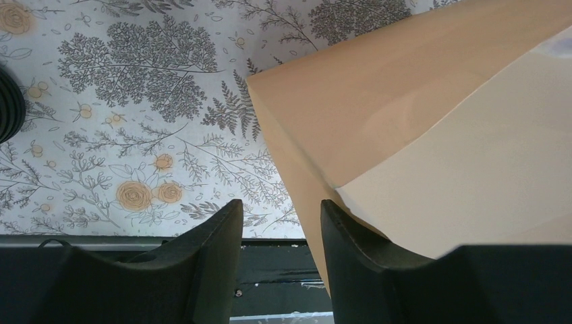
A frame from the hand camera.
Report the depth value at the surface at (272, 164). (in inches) 14
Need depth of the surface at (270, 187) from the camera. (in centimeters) 37
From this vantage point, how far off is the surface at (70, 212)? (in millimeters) 337
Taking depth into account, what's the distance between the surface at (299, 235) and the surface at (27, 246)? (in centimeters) 33
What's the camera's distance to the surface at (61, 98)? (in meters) 0.30
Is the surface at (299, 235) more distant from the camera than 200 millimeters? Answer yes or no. Yes
